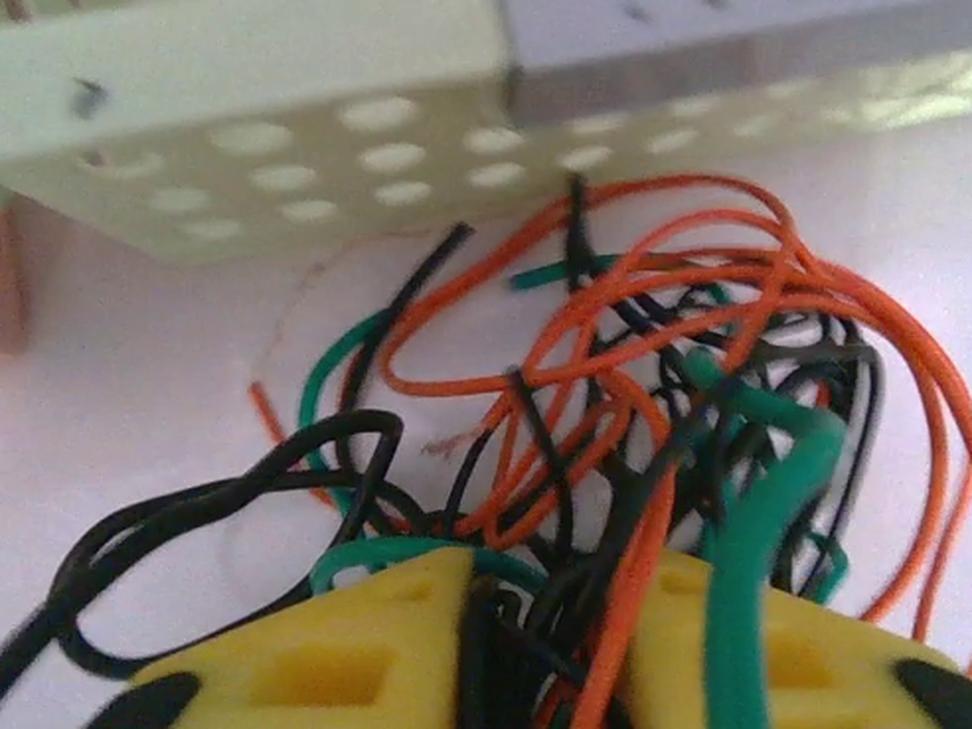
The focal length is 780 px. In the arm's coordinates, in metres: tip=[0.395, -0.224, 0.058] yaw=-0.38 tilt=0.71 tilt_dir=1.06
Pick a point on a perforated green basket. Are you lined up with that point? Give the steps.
Perforated green basket: at (277, 83)
Going straight down, the gripper lands at: (530, 570)
Error right in the picture ≈ -0.024 m
Error up in the picture ≈ 0.040 m
Picture right, in the arm's axes = (cos(yaw), sin(yaw)) = (cos(-0.38), sin(-0.38)) = (0.929, -0.371)
Picture up, in the arm's axes = (-sin(yaw), cos(yaw)) = (0.371, 0.929)
Move = error right × picture right + error up × picture up = -0.024 × (0.929, -0.371) + 0.040 × (0.371, 0.929) = (-0.007, 0.046) m
New position = tip + move = (0.395, -0.224) + (-0.007, 0.046) = (0.388, -0.178) m
Distance to move = √((-0.007)² + 0.046²) = 0.047 m
Lined up (within 0.02 m)? 0.047 ≥ 0.02, so no
